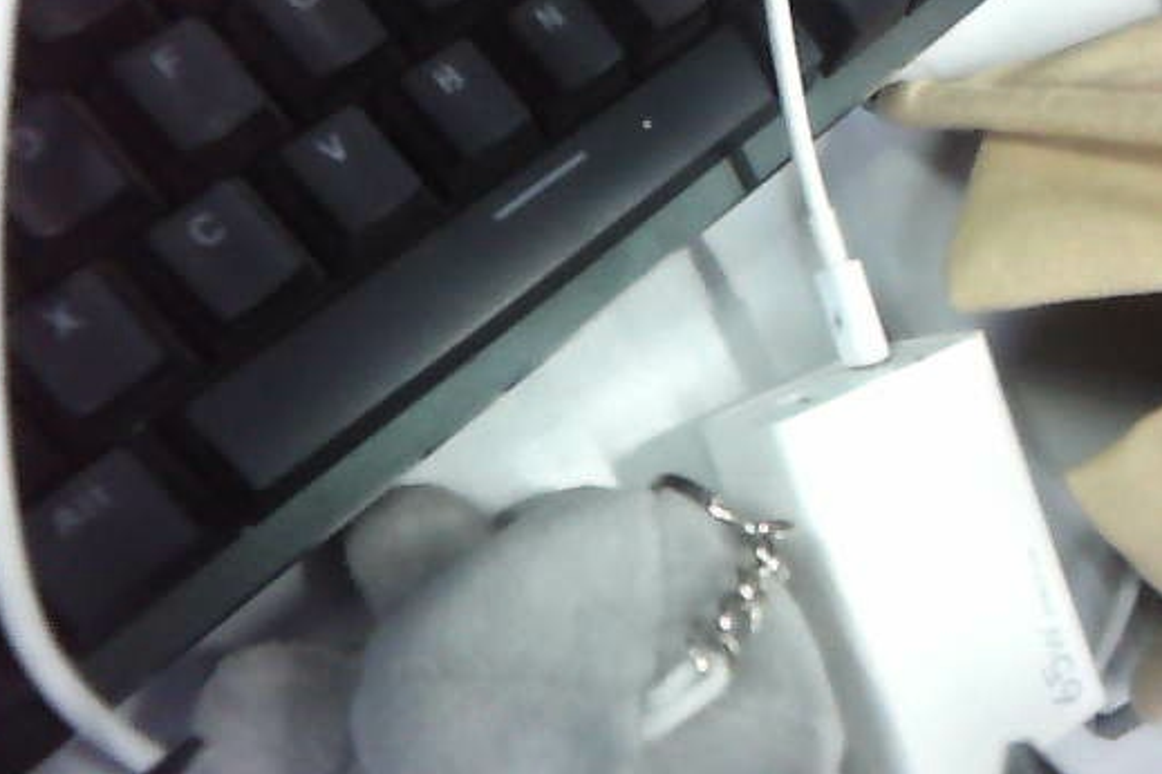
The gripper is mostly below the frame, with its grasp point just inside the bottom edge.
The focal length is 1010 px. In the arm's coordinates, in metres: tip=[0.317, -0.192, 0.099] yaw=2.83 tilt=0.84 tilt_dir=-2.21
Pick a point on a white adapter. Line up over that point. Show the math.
White adapter: pixel (928, 582)
Spot straight below the gripper: (575, 742)
Offset right in the image ~ 0.061 m
Offset up in the image ~ 0.020 m
Image right, in the arm's axes = (cos(yaw), sin(yaw)) = (cos(2.83), sin(2.83)) = (-0.952, 0.307)
Image up, in the arm's axes = (-sin(yaw), cos(yaw)) = (-0.307, -0.952)
Move = offset right * image right + offset up * image up = 0.061 * (-0.952, 0.307) + 0.020 * (-0.307, -0.952) = (-0.064, 0.000) m
Target = tip + move = (0.317, -0.192) + (-0.064, 0.000) = (0.253, -0.192) m
Distance to move = sqrt((-0.064)**2 + 0.000**2) = 0.064 m
Lined up to begin with (within 0.02 m)? 0.064 >= 0.02, so no
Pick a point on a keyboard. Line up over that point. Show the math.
Keyboard: pixel (381, 83)
Spot straight below the gripper: (575, 742)
Offset right in the image ~ -0.027 m
Offset up in the image ~ 0.083 m
Image right, in the arm's axes = (cos(yaw), sin(yaw)) = (cos(2.83), sin(2.83)) = (-0.952, 0.307)
Image up, in the arm's axes = (-sin(yaw), cos(yaw)) = (-0.307, -0.952)
Move = offset right * image right + offset up * image up = -0.027 * (-0.952, 0.307) + 0.083 * (-0.307, -0.952) = (0.000, -0.087) m
Target = tip + move = (0.317, -0.192) + (0.000, -0.087) = (0.317, -0.279) m
Distance to move = sqrt(0.000**2 + (-0.087)**2) = 0.087 m
Lined up to begin with (within 0.02 m)? 0.087 >= 0.02, so no
